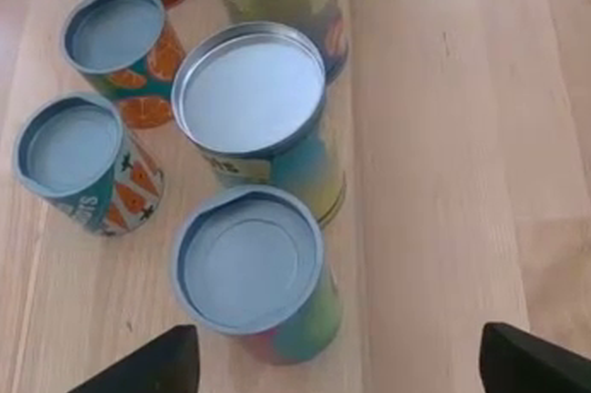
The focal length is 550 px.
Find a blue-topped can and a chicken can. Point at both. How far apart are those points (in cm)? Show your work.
Blue-topped can: at (253, 282), depth ≈ 22.8 cm
Chicken can: at (250, 91), depth ≈ 24.1 cm
Offset across the image ≈ 8.3 cm
Depth offset = 24.1 - 22.8 = 1.3 cm
Total distance = sqrt(offset across the image^2 + depth offset^2) = sqrt(8.3^2 + 1.3^2) = 8.4 cm
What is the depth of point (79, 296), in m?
0.328
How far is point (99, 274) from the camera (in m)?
0.330
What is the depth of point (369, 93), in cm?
39.6
